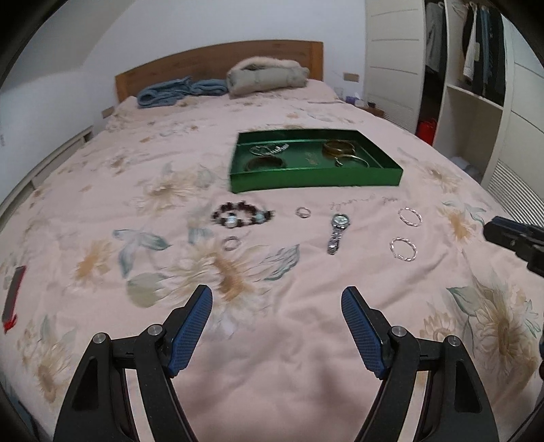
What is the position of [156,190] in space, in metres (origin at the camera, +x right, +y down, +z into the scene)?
(-0.217, -0.074, 0.330)

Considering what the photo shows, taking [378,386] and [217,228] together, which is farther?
[217,228]

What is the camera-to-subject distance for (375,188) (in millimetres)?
317

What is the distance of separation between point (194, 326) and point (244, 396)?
0.10 metres

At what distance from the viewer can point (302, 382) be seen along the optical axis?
13.5 cm

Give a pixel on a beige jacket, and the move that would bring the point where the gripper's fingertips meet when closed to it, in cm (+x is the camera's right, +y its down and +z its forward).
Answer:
(269, 77), offset (-4.7, -101.8, 94.0)

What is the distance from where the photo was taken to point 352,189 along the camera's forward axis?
31.5cm

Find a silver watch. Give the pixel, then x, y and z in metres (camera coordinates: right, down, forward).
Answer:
(337, 233), at (0.075, 0.002, 0.250)

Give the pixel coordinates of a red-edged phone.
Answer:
[13,298]

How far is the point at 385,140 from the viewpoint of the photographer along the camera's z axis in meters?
0.51

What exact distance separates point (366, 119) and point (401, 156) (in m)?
0.45

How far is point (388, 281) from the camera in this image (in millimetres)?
198

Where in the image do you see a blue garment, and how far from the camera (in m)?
[180, 90], 1.112 m

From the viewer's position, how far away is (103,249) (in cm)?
22.6

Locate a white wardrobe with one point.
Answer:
[476, 101]

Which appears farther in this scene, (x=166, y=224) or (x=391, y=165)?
(x=391, y=165)

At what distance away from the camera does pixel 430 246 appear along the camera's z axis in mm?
225

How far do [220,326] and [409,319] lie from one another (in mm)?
180

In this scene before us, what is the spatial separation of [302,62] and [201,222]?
5.986 feet

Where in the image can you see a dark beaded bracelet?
(239, 214)

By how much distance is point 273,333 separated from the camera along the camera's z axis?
0.536 feet

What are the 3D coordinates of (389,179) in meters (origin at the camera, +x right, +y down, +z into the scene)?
(0.196, -0.091, 0.320)

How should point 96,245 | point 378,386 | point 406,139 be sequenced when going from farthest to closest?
point 406,139 → point 96,245 → point 378,386
